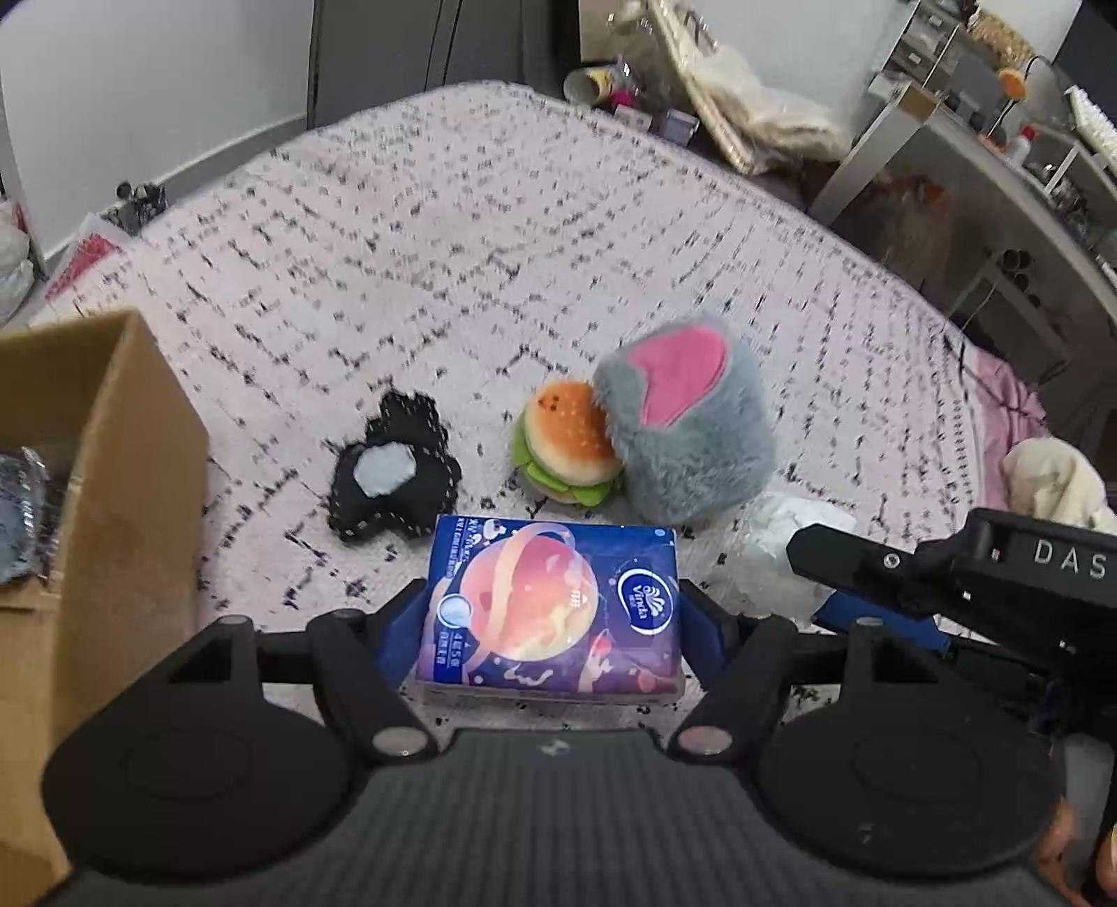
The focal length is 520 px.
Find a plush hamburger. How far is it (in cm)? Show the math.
Pixel: (560, 442)
Edges: (540, 388), (582, 505)
Size in the image = √((582 − 540)² + (505 − 388)²) = 124 px
True size ≈ 5.4 cm
Depth = focal length × true size ÷ size in the image = 520 × 5.4 ÷ 124 = 22.6 cm
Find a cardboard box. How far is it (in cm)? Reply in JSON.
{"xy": [126, 391], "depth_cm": 11.7}
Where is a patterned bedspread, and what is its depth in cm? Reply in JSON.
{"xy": [463, 243], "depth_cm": 31.0}
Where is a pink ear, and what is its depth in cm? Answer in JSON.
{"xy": [684, 363], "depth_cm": 19.3}
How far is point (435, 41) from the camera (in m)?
0.92
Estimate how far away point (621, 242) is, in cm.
36.3
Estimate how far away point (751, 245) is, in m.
0.41
